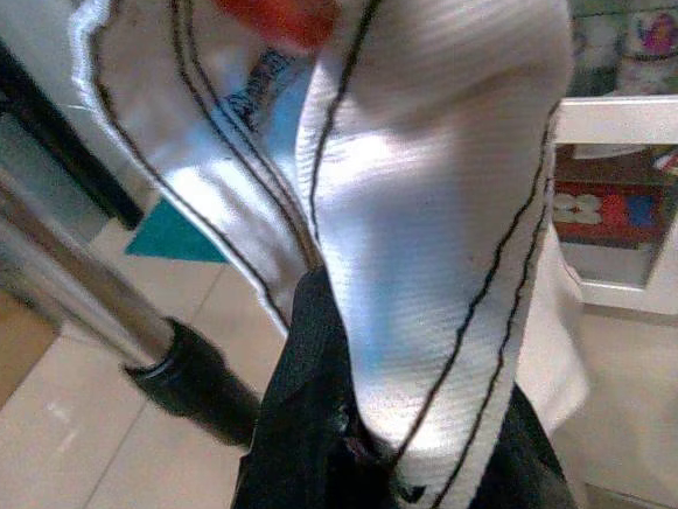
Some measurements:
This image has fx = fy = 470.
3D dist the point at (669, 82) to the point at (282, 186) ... 66.1 centimetres.
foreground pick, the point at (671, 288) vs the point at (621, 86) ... The point at (621, 86).
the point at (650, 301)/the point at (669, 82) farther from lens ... The point at (650, 301).
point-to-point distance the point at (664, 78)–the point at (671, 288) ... 33.5 centimetres.
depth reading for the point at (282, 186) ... 11.9 centimetres.
